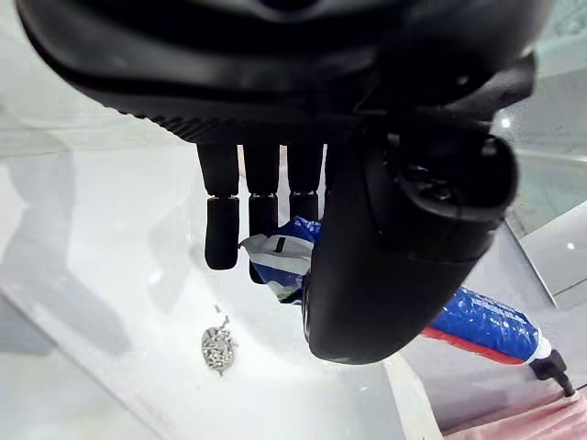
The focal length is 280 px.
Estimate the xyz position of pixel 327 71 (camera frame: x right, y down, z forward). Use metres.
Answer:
(0.003, -0.026, 0.043)

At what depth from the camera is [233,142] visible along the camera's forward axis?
0.267 ft

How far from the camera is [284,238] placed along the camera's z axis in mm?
129

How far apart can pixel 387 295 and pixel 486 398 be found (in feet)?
2.543

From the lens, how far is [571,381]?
0.603 meters

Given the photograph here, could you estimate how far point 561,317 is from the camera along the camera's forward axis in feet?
1.854

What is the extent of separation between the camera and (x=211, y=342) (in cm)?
38.5

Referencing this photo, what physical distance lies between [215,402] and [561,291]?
25.85 inches

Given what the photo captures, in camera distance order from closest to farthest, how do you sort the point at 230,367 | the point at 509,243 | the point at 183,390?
1. the point at 183,390
2. the point at 230,367
3. the point at 509,243

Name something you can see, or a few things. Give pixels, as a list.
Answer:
- tube (482, 320)

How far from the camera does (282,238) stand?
12.9 cm

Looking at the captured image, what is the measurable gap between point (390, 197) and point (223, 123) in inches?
1.72

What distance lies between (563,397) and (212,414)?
0.685 metres

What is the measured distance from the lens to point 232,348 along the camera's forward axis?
407 mm

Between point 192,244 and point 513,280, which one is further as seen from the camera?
point 513,280

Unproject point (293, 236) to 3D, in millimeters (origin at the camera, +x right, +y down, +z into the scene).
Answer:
(-7, 1, 127)

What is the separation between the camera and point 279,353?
17.81 inches
